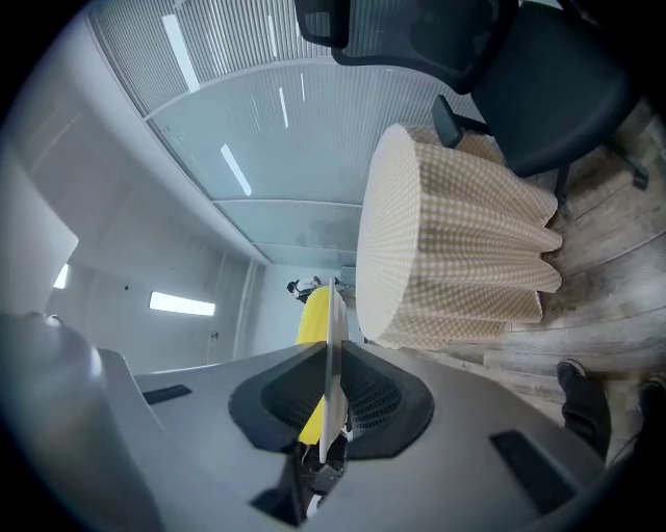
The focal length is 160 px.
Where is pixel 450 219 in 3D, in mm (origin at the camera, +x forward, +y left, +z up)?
(283, -248, 96)

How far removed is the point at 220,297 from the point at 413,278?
138.81 inches

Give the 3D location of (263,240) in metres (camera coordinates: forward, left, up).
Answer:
(2.376, 1.117, 0.387)

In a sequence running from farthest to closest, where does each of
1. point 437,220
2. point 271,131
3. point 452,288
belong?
point 271,131 → point 452,288 → point 437,220

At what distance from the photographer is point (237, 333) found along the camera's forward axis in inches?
107.27

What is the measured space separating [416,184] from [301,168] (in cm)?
105.6

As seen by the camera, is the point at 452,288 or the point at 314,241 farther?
the point at 314,241

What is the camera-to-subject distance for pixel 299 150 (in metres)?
0.928

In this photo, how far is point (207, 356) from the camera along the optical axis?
2300 mm

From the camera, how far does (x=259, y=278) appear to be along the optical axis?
11.648ft

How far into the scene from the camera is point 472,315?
335 millimetres

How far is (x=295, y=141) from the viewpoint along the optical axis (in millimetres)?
864

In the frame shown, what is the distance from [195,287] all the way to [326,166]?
2975mm

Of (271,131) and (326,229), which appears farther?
(326,229)

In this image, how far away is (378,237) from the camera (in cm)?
63.7

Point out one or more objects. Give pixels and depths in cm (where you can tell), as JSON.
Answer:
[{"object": "plate", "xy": [334, 342]}, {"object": "table", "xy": [436, 249], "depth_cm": 30.1}, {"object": "corn", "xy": [312, 309]}]

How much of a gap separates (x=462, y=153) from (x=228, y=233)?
274.3 cm

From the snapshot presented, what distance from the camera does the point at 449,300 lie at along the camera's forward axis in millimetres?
339
